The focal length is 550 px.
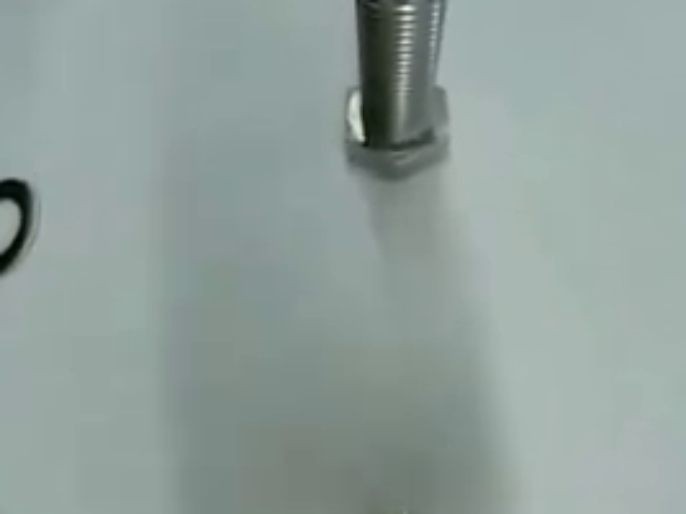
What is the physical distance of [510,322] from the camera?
0.464ft

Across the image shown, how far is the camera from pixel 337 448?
0.13m

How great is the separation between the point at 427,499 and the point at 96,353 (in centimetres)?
10.2

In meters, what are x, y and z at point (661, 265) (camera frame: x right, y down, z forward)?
(0.095, 0.001, 0.143)

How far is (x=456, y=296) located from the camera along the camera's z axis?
0.14 m

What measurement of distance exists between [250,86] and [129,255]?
6.7 cm

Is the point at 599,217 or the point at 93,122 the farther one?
the point at 93,122

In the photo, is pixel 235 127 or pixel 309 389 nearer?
pixel 309 389

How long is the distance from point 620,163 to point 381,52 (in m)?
0.09

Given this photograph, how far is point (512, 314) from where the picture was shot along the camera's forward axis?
142 mm

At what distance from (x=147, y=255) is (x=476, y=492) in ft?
0.37

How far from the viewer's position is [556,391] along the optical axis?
0.13 metres

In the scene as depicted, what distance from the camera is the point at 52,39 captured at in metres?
0.19

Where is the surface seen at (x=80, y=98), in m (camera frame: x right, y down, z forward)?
(-0.096, -0.059, 0.178)

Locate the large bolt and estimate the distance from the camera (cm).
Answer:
[402, 52], 11.4 cm

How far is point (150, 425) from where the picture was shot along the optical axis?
0.14 meters

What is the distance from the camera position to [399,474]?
131 mm
